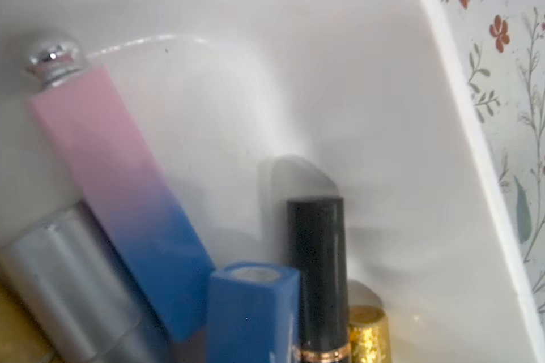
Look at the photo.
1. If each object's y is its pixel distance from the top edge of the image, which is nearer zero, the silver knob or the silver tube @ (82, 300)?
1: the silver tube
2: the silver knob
2: the silver knob
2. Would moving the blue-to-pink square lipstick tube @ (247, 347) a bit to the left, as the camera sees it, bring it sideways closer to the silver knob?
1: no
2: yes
2: yes
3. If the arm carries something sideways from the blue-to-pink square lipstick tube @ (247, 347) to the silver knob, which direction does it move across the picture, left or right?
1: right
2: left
2: left
